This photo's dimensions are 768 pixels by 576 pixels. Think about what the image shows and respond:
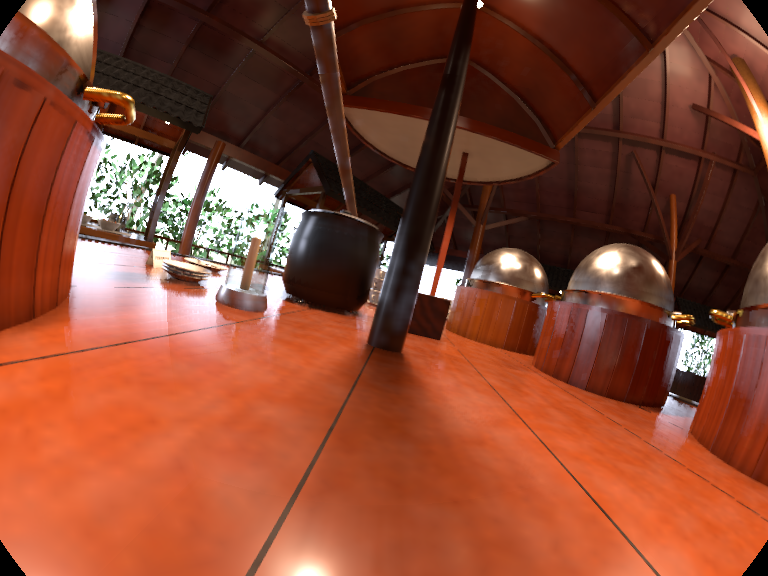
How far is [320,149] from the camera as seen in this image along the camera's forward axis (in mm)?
5507

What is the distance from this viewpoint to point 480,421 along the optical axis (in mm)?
277

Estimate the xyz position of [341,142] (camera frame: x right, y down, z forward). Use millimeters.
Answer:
(-151, -517, 883)

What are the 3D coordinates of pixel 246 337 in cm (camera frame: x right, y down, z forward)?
(-19.4, 7.0, 35.4)

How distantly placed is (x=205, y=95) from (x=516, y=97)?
3.39 meters

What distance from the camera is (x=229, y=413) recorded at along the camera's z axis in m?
0.17

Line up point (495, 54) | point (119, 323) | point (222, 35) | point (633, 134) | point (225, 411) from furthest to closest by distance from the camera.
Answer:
point (633, 134), point (222, 35), point (495, 54), point (119, 323), point (225, 411)

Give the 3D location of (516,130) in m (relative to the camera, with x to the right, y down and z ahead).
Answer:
(1.160, -1.379, 1.960)

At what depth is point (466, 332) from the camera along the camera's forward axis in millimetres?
1098

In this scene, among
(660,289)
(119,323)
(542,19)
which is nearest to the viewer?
(119,323)

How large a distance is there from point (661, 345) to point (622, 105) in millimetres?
6060

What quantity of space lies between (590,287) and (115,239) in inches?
127.38

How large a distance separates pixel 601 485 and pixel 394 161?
2.82m

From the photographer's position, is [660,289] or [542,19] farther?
[542,19]

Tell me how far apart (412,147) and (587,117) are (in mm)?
1492

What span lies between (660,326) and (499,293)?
2.107 feet

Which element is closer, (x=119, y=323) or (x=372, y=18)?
(x=119, y=323)

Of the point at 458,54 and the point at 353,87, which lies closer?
the point at 458,54

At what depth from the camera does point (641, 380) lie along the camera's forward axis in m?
0.44

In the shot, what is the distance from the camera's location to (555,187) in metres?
5.84

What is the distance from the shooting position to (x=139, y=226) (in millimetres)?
5028

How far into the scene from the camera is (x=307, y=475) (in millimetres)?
134

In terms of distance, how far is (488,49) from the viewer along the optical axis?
57.30 inches
